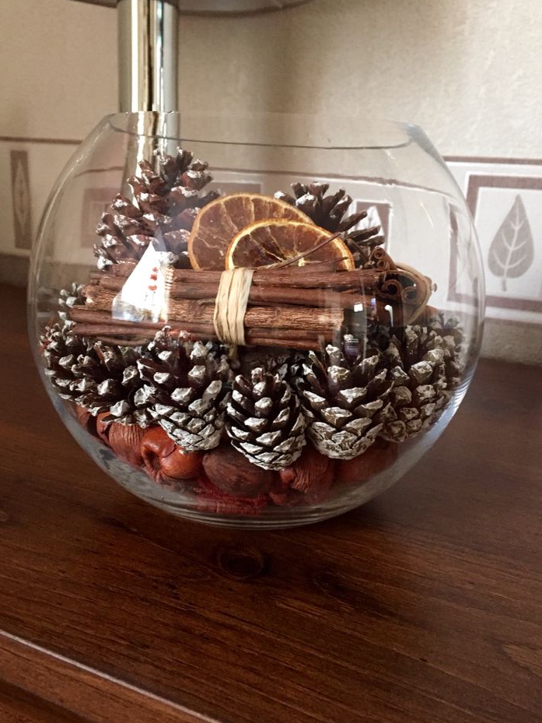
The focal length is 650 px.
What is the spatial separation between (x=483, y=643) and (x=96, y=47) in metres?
0.92

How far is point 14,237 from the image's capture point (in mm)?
1074

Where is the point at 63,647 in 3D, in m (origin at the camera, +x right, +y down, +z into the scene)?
(-0.09, 0.13, 0.29)

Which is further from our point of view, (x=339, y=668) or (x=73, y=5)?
(x=73, y=5)

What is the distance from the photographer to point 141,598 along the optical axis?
0.32m

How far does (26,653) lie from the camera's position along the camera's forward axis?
287 millimetres

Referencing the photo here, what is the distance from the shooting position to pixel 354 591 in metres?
0.33

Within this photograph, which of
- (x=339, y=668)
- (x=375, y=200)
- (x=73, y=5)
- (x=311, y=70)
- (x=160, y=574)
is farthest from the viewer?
(x=73, y=5)

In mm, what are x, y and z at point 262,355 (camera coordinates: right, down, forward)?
(-4, -3, 308)

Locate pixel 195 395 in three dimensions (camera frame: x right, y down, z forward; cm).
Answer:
(-4, 2, 30)

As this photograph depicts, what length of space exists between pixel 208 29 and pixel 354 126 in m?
0.52

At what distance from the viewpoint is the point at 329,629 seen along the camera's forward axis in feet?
0.99

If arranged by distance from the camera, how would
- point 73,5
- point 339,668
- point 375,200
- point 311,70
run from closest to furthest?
point 339,668
point 375,200
point 311,70
point 73,5

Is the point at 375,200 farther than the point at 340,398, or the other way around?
the point at 375,200

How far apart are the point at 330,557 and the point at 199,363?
0.14 meters

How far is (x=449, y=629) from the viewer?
1.00 ft

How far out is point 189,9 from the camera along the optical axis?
80 centimetres

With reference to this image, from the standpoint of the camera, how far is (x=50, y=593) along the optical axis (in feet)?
1.06

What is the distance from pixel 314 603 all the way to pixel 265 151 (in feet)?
0.79

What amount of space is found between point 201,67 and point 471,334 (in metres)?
0.62

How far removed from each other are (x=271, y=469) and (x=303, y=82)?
24.1 inches

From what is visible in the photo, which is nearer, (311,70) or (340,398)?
(340,398)

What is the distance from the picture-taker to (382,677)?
0.90 ft
